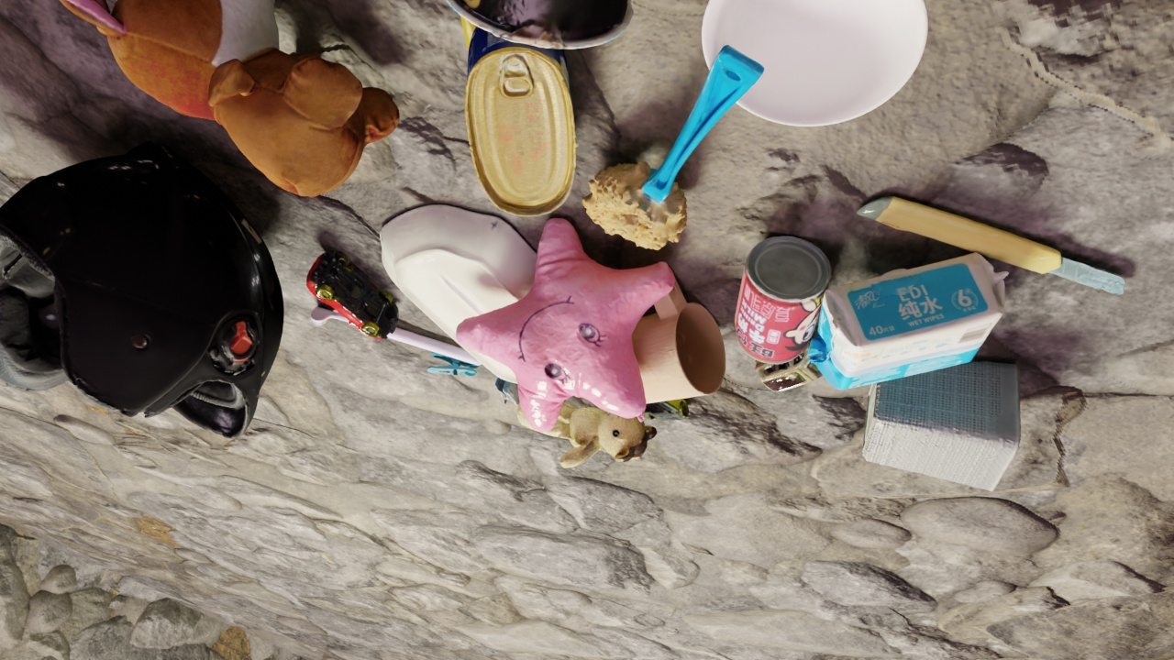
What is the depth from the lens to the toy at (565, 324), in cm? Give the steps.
Opposite edges: (666, 263), (529, 424)
Real size across the view ≈ 18.2 cm
Size in the image = √((666 − 529)² + (424 − 263)²) = 211 px
Focal length ≈ 840 px
Distance = focal length × real size / size in the image = 840 × 18.2 / 211 = 72.5 cm
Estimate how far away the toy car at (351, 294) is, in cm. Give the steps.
Opposite edges: (312, 263), (392, 332)
Real size across the view ≈ 10.5 cm
Size in the image = √((392 − 312)² + (332 − 263)²) = 106 px
Distance = focal length × real size / size in the image = 840 × 10.5 / 106 = 83.2 cm
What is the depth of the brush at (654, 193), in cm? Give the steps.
Opposite edges: (727, 46), (628, 241)
Real size across the view ≈ 14.6 cm
Size in the image = √((727 − 628)² + (241 − 46)²) = 219 px
Distance = focal length × real size / size in the image = 840 × 14.6 / 219 = 56.0 cm
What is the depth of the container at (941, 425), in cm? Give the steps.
Opposite edges: (864, 427), (1020, 427)
Real size across the view ≈ 13.9 cm
Size in the image = 1020 − 864 = 156 px
Distance = focal length × real size / size in the image = 840 × 13.9 / 156 = 74.8 cm
